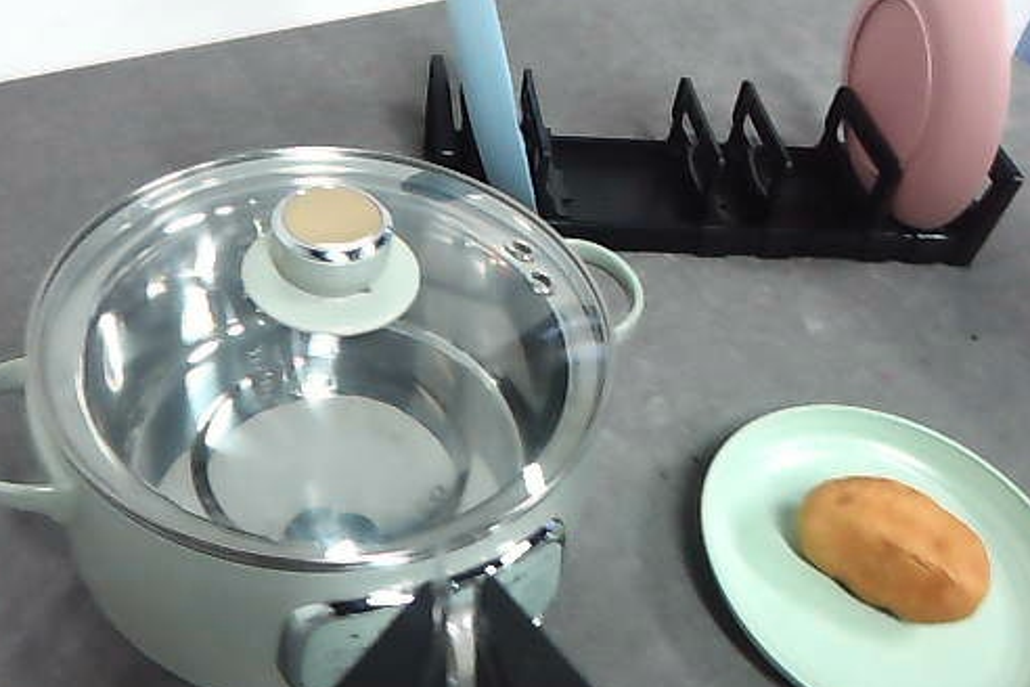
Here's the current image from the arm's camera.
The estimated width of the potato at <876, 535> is 6.3 centimetres.
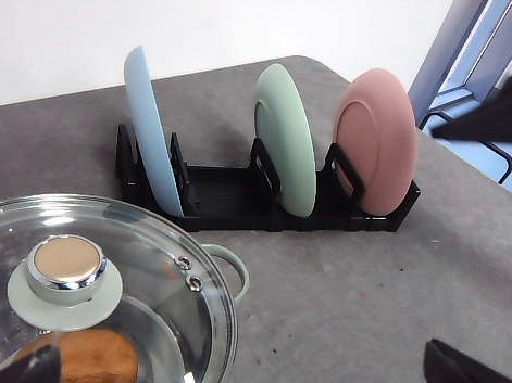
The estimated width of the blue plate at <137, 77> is 2.9 centimetres.
